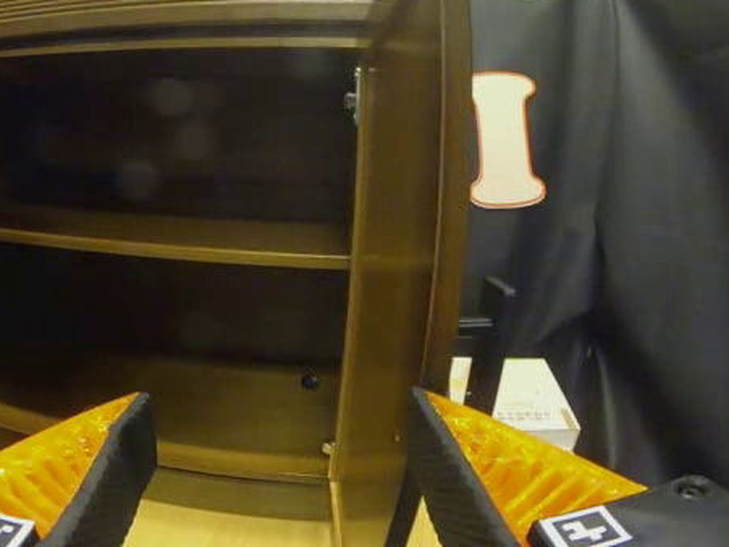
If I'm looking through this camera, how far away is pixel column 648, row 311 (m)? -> 0.88 m.
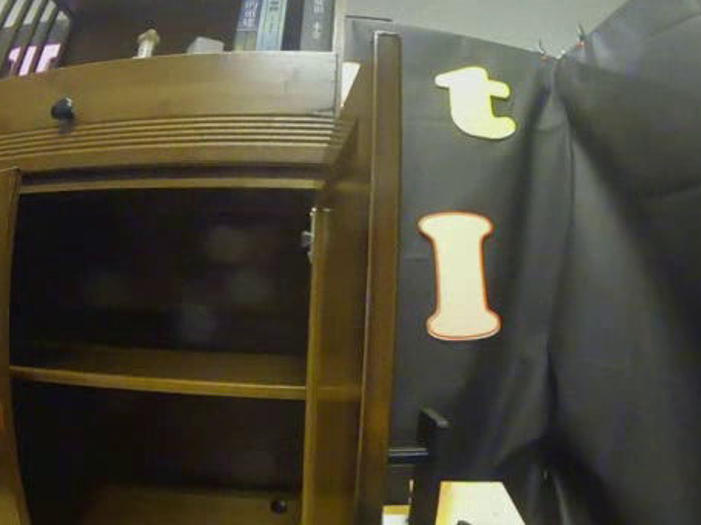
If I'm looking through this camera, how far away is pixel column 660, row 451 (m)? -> 0.66 m.
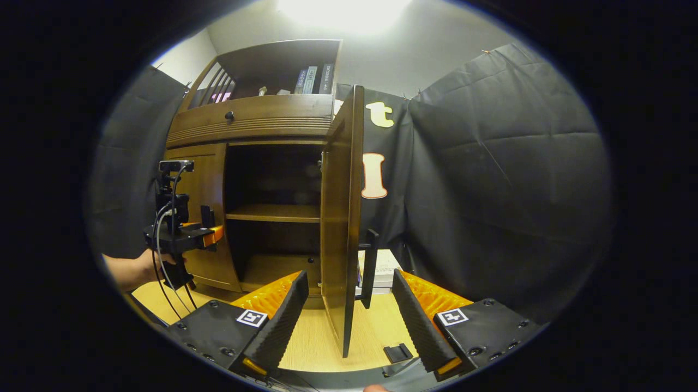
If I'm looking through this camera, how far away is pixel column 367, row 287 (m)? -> 0.21 m.
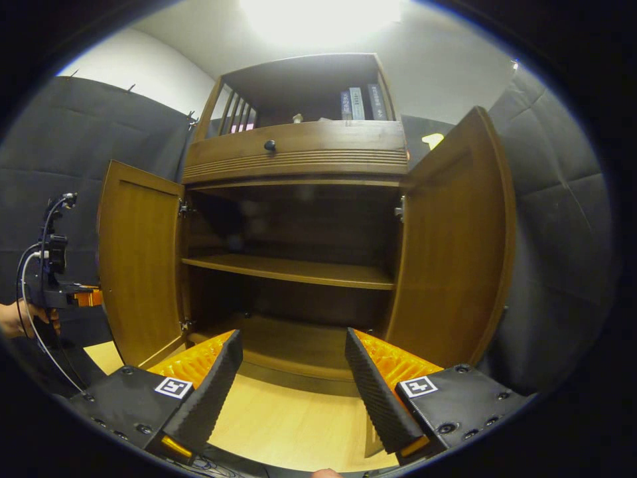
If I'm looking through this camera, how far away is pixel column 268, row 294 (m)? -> 0.78 m.
